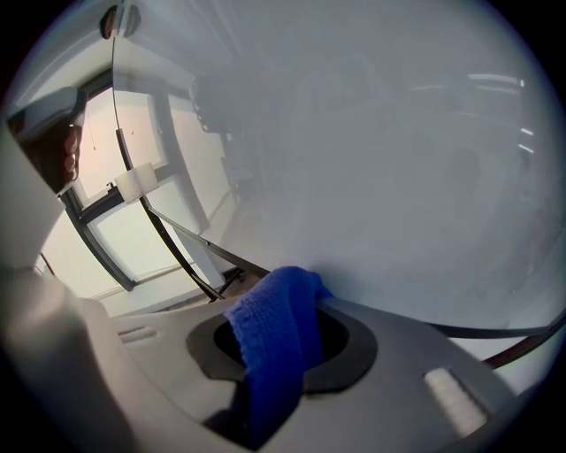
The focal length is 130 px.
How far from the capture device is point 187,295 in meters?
0.861

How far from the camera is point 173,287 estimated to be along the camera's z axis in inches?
34.47

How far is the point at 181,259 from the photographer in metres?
0.593

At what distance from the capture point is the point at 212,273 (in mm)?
923

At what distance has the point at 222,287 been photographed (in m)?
0.875
